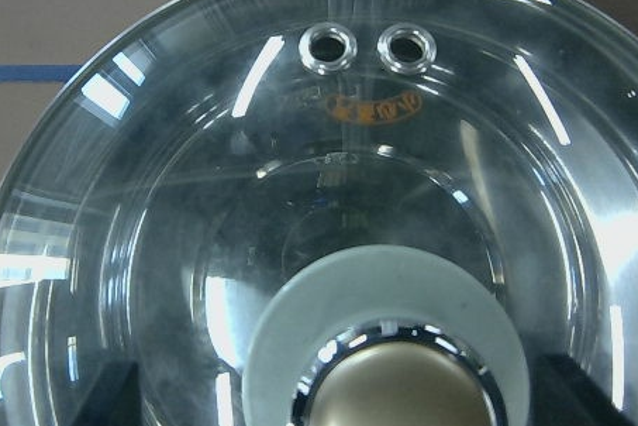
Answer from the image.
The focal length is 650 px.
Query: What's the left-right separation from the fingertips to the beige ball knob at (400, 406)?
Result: 1.2 cm right
